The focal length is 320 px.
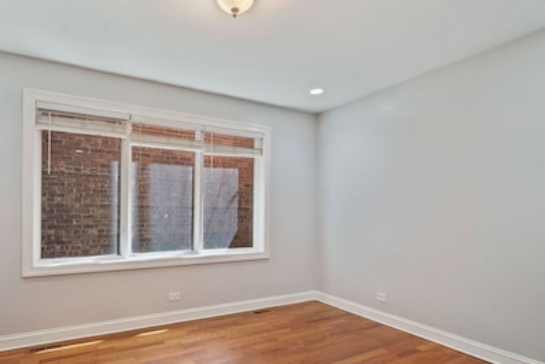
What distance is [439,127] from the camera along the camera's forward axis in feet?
10.9

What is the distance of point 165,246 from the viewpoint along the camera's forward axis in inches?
142

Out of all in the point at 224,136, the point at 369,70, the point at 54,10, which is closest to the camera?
the point at 54,10

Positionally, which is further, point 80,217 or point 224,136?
point 224,136

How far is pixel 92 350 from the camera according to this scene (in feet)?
8.66

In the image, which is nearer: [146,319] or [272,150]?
[146,319]

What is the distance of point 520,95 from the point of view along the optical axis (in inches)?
110

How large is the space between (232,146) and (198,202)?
841mm

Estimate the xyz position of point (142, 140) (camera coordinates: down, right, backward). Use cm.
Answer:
(-44, -144, -347)

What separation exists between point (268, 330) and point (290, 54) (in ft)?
8.82

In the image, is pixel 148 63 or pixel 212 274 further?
pixel 212 274

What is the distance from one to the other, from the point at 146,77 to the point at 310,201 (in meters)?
2.62

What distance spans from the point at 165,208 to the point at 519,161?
3369 millimetres

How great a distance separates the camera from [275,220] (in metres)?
4.28

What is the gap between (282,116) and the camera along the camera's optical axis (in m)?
4.47

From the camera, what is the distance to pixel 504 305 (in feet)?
9.00

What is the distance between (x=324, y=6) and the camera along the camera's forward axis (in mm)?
2326

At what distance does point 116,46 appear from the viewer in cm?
274

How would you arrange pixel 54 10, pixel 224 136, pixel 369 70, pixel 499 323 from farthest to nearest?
pixel 224 136 → pixel 369 70 → pixel 499 323 → pixel 54 10

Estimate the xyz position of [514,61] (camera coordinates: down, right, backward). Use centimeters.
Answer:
(-96, 194, -286)

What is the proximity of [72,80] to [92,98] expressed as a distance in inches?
9.2

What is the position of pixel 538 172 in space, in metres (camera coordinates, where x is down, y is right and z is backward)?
(-0.06, 2.02, -2.65)

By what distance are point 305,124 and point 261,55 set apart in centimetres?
180
